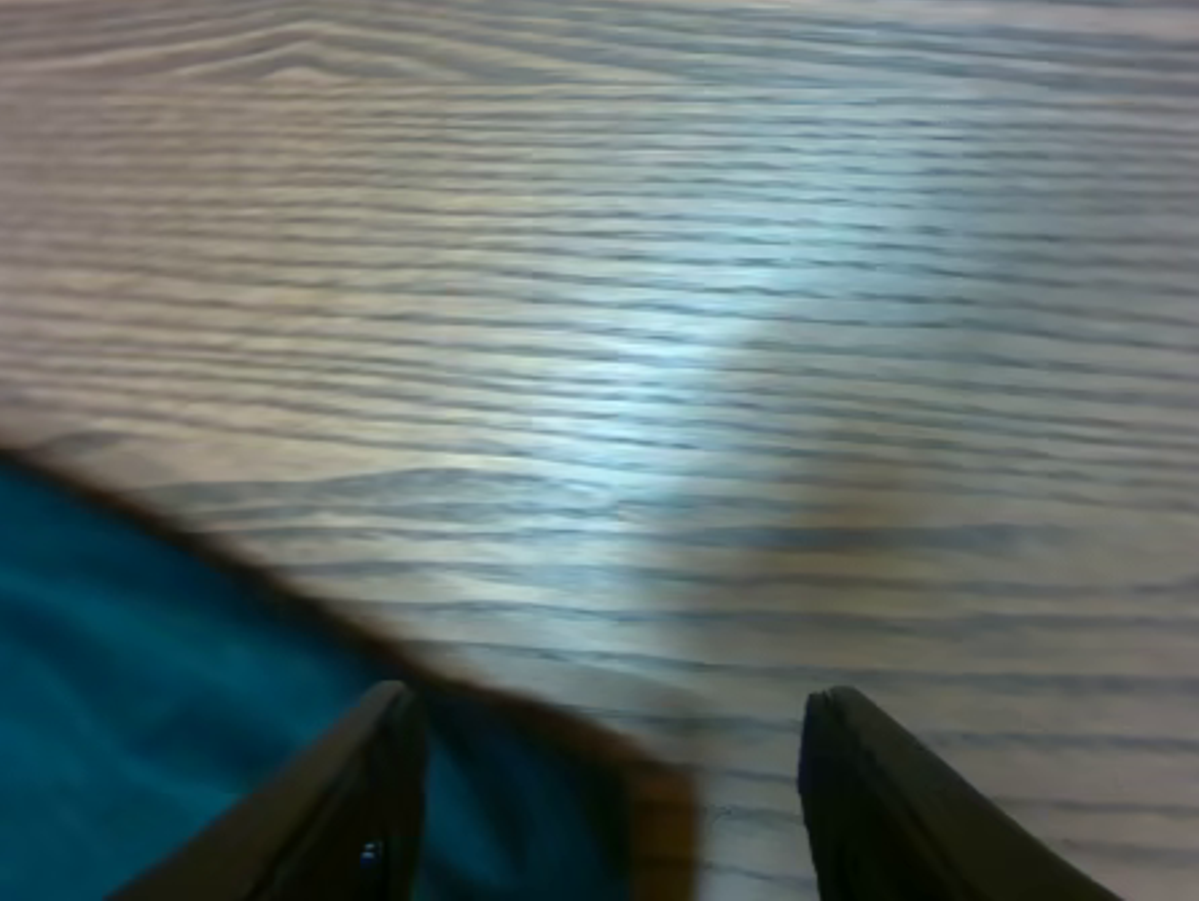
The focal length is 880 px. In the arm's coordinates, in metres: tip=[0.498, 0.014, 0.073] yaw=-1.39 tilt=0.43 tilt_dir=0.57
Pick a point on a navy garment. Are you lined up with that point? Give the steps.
Navy garment: at (41, 687)
Where the gripper would land: (680, 578)
Error right in the picture ≈ -0.150 m
Error up in the picture ≈ -0.033 m
Picture right, in the arm's axes = (cos(yaw), sin(yaw)) = (cos(-1.39), sin(-1.39)) = (0.180, -0.984)
Picture up, in the arm's axes = (-sin(yaw), cos(yaw)) = (0.984, 0.180)
Move = error right * picture right + error up * picture up = -0.150 * (0.180, -0.984) + (-0.033) * (0.984, 0.180) = (-0.059, 0.142) m
New position = tip + move = (0.498, 0.014) + (-0.059, 0.142) = (0.439, 0.156) m
Distance to move = sqrt((-0.059)^2 + 0.142^2) = 0.154 m
Lined up (within 0.02 m)? 0.154 >= 0.02, so no
